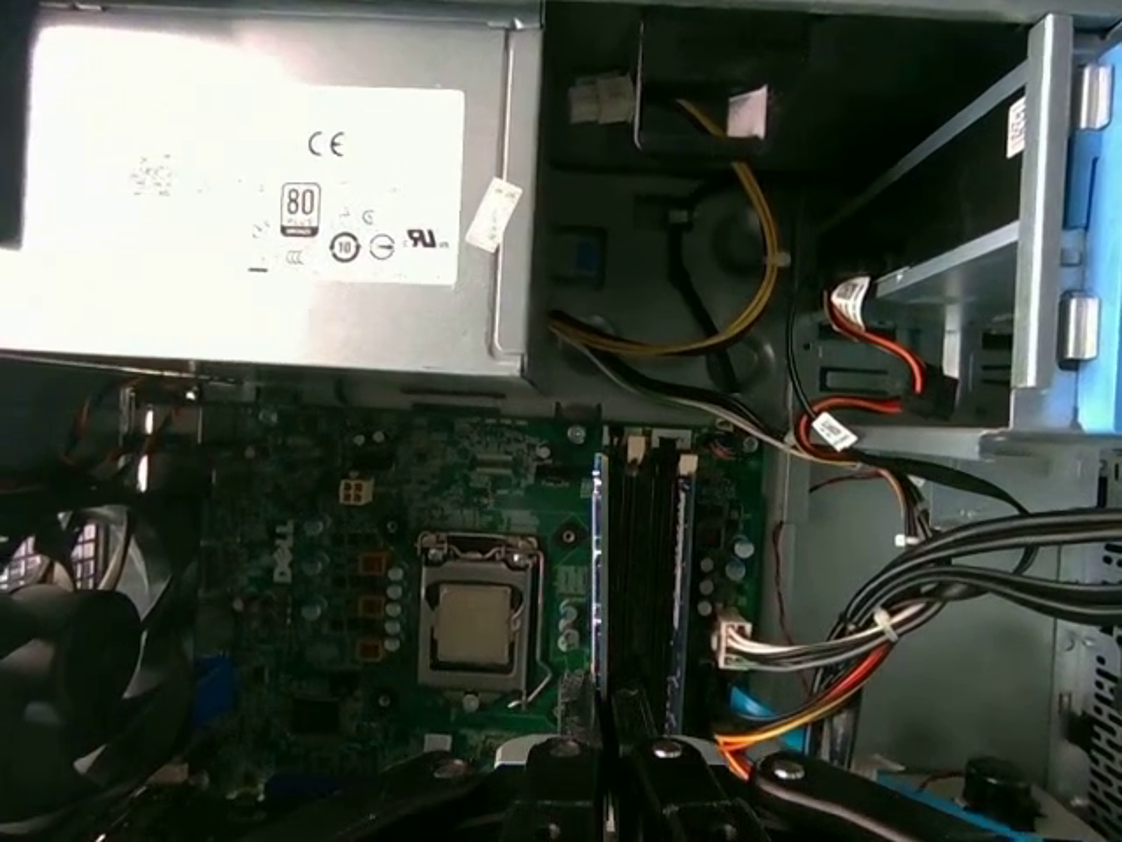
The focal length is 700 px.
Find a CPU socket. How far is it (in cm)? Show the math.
Pixel: (477, 577)
Edge pixels: (475, 692), (480, 534)
Size in pixels = √((480 - 475)² + (692 - 534)²) = 158 px
Actual size ≈ 6.6 cm
Distance = focal length · actual size / size in pixels = 700 · 6.6 / 158 = 29.2 cm
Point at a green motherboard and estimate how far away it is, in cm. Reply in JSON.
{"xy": [398, 556], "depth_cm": 29.4}
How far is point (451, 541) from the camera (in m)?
0.292
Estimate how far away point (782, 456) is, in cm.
29.8
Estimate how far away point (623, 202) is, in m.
0.302
